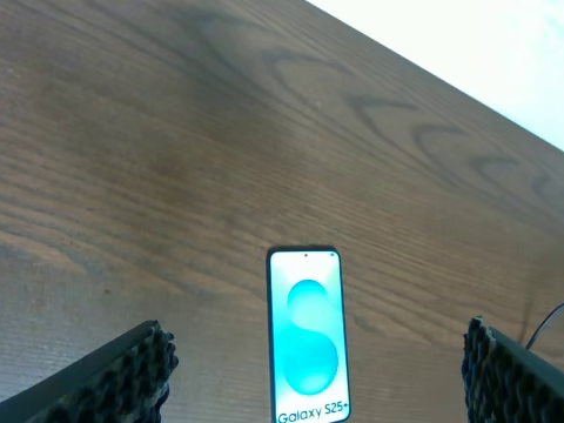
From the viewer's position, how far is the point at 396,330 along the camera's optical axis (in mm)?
393

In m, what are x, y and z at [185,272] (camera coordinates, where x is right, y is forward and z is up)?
(-0.079, 0.327, -0.050)

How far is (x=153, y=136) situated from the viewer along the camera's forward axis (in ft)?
1.122

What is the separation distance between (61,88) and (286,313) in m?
0.262

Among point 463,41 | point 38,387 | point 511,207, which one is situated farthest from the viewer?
point 511,207

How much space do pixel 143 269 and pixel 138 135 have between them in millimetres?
113

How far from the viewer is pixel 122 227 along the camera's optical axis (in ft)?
1.041

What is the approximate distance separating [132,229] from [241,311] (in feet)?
0.371

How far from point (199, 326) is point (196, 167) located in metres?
0.137

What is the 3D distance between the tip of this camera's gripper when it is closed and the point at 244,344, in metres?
0.254

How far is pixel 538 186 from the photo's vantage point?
55.0cm

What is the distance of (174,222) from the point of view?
1.092 feet

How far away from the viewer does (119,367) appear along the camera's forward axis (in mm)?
79

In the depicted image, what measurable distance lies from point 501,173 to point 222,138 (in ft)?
1.318

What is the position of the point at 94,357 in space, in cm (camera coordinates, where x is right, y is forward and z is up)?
(-3.6, 7.6, -2.8)

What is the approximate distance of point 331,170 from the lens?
406 millimetres

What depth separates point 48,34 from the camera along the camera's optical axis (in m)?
0.329

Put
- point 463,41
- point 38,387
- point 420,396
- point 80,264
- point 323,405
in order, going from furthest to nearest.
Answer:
point 463,41 > point 420,396 > point 323,405 > point 80,264 > point 38,387

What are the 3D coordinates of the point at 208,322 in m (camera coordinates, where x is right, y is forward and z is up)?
(-0.060, 0.325, -0.092)

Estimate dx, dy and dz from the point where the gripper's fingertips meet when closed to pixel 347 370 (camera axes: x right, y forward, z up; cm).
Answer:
(5.3, 25.8, -11.6)

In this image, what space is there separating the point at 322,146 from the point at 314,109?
0.042 metres

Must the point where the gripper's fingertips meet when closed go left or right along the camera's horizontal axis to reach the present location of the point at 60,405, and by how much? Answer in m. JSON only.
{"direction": "left", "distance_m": 0.043}

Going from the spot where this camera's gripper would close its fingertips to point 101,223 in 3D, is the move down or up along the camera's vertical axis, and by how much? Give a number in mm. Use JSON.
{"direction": "up", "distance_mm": 24}

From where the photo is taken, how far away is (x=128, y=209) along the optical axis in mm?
322

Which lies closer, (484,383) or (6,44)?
(484,383)

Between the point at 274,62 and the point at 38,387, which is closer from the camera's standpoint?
the point at 38,387

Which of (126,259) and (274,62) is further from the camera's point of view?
(274,62)
